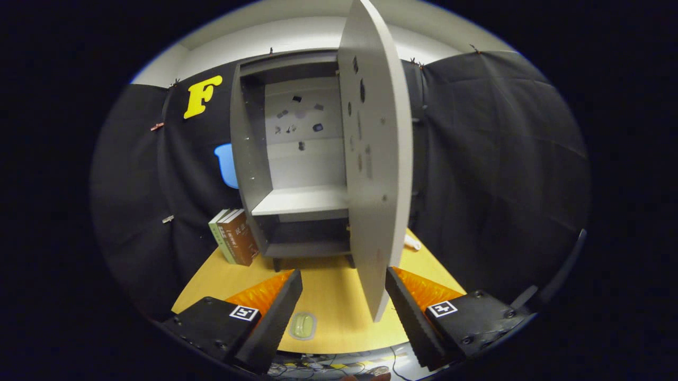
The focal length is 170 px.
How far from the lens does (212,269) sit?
27.5 centimetres

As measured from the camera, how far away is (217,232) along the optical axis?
0.295 meters

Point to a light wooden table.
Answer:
[333,297]

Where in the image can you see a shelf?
[302, 200]
